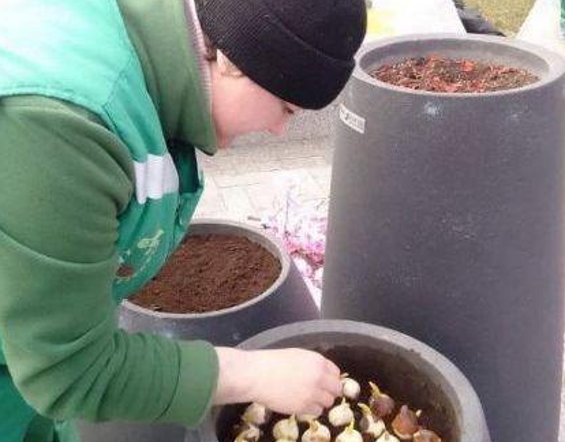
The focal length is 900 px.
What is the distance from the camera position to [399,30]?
429cm

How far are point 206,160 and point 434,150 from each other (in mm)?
3020

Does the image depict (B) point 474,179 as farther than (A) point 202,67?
Yes

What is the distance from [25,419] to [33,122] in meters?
0.74

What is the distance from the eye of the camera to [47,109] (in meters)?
1.13

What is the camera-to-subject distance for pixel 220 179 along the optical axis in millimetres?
4405

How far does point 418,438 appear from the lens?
4.95 feet

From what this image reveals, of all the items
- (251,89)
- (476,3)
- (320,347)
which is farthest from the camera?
(476,3)

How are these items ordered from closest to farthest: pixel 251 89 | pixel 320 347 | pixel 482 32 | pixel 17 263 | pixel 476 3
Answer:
pixel 17 263, pixel 251 89, pixel 320 347, pixel 482 32, pixel 476 3

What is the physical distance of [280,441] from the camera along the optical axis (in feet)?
5.00

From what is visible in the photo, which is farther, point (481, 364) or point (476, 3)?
point (476, 3)

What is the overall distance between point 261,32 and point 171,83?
0.15 m

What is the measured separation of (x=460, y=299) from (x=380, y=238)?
0.20 meters

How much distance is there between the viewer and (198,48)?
1.31m

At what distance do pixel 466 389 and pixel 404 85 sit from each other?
26.3 inches

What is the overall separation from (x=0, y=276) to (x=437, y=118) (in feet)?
2.79

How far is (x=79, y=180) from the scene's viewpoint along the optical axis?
45.0 inches

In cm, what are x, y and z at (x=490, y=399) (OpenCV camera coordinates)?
(44, 37, 188)

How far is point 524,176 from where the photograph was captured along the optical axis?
168 cm

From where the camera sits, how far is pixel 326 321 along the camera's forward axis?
5.35 ft

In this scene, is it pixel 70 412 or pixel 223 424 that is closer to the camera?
pixel 70 412

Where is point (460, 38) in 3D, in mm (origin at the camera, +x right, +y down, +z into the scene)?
(402, -411, 2024)

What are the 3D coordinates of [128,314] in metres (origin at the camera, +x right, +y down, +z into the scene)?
(-0.34, 0.21, 2.00)
